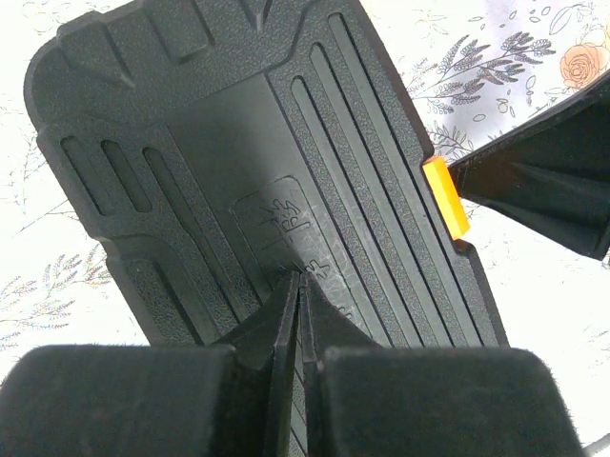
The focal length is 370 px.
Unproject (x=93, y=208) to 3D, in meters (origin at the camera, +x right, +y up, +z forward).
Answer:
(-0.078, 0.009, 0.133)

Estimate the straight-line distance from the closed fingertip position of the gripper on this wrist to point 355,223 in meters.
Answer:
0.033

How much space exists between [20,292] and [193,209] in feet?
0.436

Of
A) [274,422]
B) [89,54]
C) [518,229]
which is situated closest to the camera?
[274,422]

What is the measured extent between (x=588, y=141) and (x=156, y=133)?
0.163 metres

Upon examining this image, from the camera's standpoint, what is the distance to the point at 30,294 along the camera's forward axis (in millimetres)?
198

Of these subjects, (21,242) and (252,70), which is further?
(21,242)

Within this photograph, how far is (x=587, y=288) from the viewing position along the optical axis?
0.240 m

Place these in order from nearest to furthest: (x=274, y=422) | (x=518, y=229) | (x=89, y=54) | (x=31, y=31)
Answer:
(x=274, y=422), (x=89, y=54), (x=31, y=31), (x=518, y=229)

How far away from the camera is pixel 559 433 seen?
2.9cm

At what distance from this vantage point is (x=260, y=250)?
14.5cm

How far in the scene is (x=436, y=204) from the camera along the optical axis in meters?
0.153

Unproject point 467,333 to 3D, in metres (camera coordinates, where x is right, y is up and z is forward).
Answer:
(0.071, -0.044, 0.163)

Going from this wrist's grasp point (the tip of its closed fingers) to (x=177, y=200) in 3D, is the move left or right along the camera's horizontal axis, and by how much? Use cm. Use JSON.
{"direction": "left", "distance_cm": 4.5}

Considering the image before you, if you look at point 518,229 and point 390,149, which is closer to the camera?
point 390,149

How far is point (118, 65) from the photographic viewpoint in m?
0.129

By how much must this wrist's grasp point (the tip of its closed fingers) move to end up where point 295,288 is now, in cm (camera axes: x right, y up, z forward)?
(0.0, 0.0, -2.5)

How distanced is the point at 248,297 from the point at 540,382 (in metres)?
0.124

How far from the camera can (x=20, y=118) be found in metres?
0.189

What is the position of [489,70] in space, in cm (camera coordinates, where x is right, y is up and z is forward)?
(10.8, 9.7, 21.7)

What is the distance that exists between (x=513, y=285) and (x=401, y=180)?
0.136 m

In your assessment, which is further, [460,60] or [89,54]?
[460,60]

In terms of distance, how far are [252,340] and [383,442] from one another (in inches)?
2.19

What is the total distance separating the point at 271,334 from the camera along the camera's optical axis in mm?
85

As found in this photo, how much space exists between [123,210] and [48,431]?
11.8 centimetres

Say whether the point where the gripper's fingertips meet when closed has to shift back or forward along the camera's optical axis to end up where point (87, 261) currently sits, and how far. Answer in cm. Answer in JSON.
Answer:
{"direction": "forward", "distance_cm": 5.2}

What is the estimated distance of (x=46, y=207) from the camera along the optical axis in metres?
0.195
